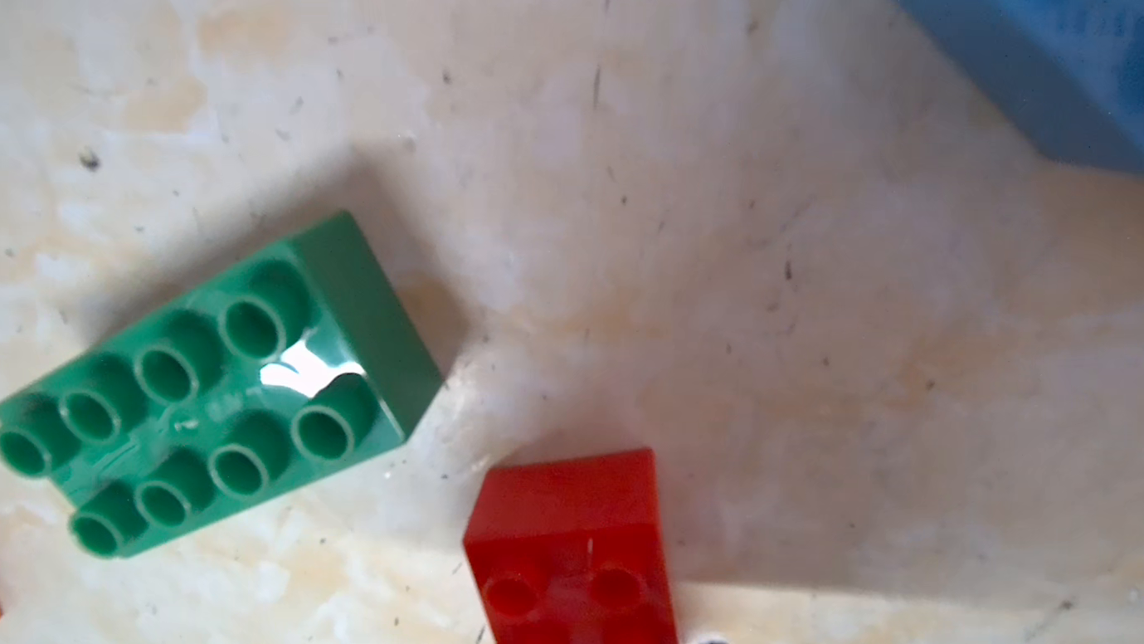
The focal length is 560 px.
If this photo were mirrored left-to-right, would the small glossy red block at pixel column 565, row 528 then appear to the right of the long green block at pixel column 277, row 376? no
If the long green block at pixel column 277, row 376 were slid sideways to the farther side edge of the photo, which edge would it reach, right or left? right
